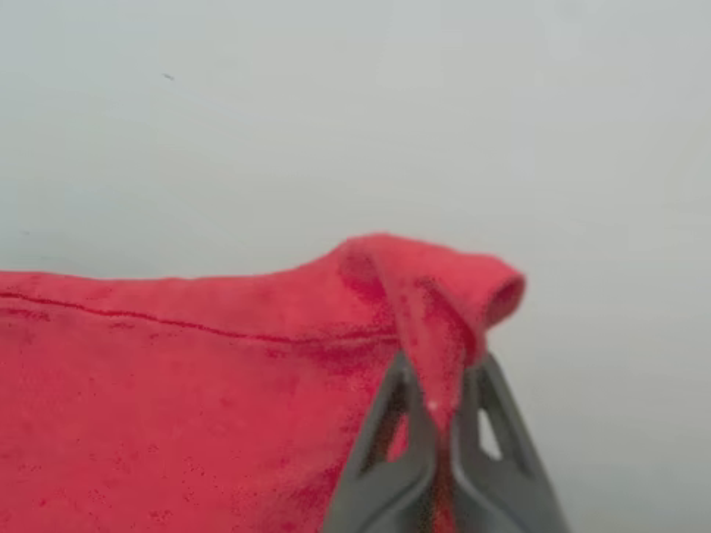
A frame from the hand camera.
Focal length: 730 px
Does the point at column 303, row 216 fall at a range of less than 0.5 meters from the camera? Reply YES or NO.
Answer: NO
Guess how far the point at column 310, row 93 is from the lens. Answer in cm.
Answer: 62.4 centimeters, roughly.
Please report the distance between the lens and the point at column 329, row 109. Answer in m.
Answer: Maybe 0.620 meters.
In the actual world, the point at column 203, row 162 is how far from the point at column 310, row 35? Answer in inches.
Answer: The distance is about 7.0 inches.
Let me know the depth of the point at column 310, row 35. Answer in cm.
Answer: It's about 60.5 centimeters away.
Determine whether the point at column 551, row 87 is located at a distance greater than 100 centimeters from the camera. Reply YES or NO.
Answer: NO
